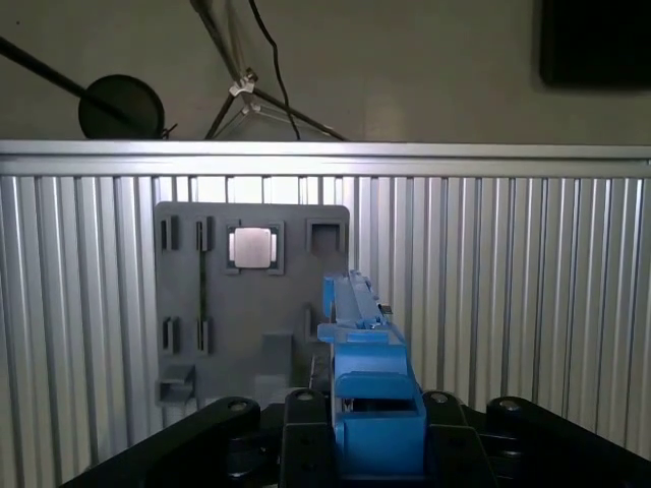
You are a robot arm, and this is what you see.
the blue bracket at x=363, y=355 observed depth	0.118 meters
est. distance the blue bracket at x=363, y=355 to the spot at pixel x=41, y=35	1.563 meters
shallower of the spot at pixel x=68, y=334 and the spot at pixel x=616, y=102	the spot at pixel x=68, y=334
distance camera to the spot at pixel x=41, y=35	1.216 meters
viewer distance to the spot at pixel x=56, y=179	0.430 meters
